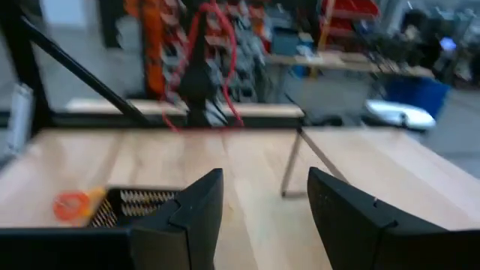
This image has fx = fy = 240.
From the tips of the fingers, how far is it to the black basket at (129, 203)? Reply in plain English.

Estimated at 33.3 centimetres.

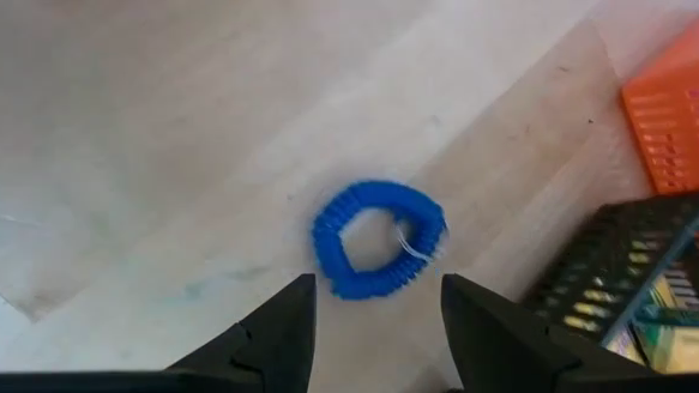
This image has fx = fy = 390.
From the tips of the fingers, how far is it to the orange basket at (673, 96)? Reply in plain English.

Estimated at 16.6 centimetres.

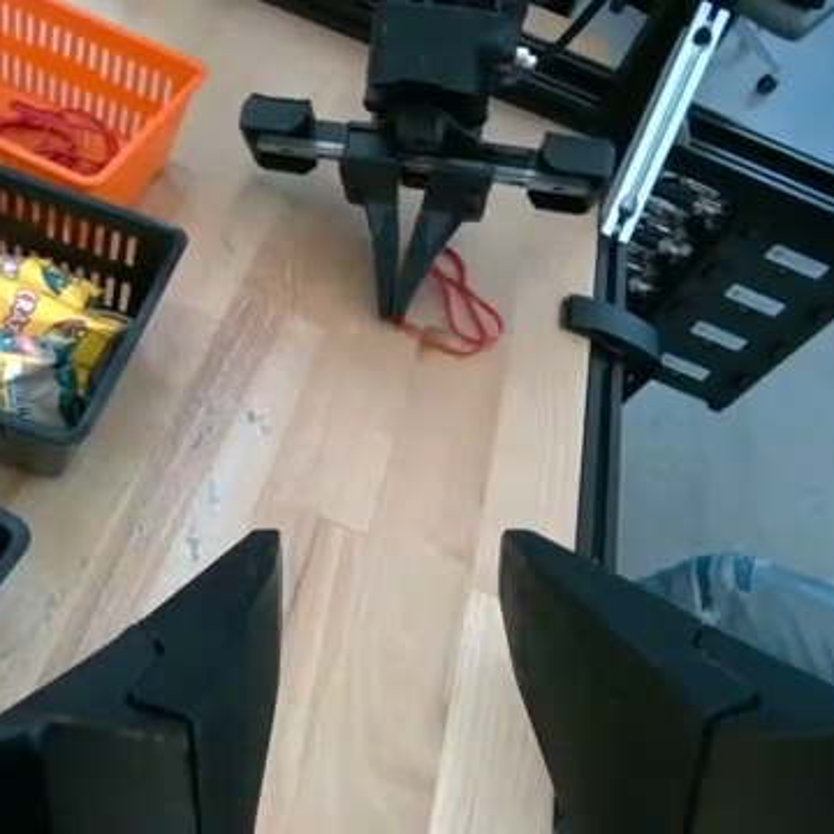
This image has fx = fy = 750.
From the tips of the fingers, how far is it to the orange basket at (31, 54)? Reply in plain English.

Estimated at 38.4 centimetres.

